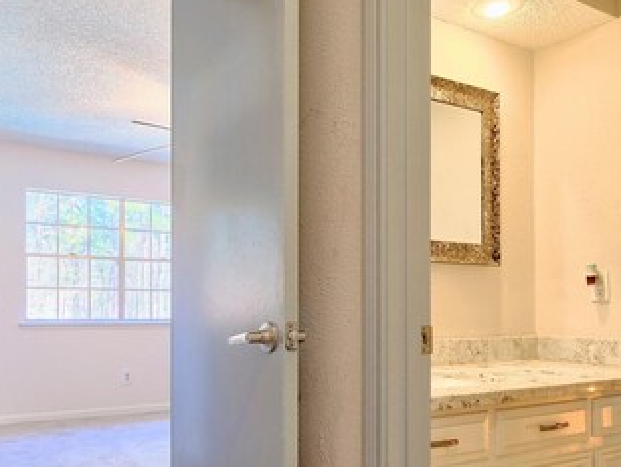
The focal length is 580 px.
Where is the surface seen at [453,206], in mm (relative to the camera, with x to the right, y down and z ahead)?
(560, -85, 2428)

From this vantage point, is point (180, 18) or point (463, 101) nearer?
point (180, 18)

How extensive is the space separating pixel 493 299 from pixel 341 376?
145 cm

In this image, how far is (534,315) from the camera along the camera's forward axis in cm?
263

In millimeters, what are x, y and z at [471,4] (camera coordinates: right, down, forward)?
(593, -838, 2438)

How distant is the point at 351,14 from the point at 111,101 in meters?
3.45

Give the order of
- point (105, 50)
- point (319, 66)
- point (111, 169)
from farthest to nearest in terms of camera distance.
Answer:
point (111, 169), point (105, 50), point (319, 66)

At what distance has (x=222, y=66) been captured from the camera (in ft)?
4.91

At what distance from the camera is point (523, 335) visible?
2570 millimetres

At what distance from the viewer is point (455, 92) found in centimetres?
247

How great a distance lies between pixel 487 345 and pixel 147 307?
13.8 feet

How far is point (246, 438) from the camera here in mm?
1258

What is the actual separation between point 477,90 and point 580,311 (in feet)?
3.30

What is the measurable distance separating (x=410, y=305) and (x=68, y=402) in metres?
4.84

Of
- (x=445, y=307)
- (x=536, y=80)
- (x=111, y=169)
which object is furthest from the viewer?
(x=111, y=169)

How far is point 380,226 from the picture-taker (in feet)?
3.83

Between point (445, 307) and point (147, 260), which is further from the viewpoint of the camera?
point (147, 260)

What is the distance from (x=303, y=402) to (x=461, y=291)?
1249 millimetres

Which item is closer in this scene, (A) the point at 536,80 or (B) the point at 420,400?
(B) the point at 420,400

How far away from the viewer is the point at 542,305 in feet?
8.60

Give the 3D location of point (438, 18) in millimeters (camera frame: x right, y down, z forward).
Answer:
(480, -812, 2492)

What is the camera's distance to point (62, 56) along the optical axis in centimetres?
364

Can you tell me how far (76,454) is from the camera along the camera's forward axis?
3.75 meters
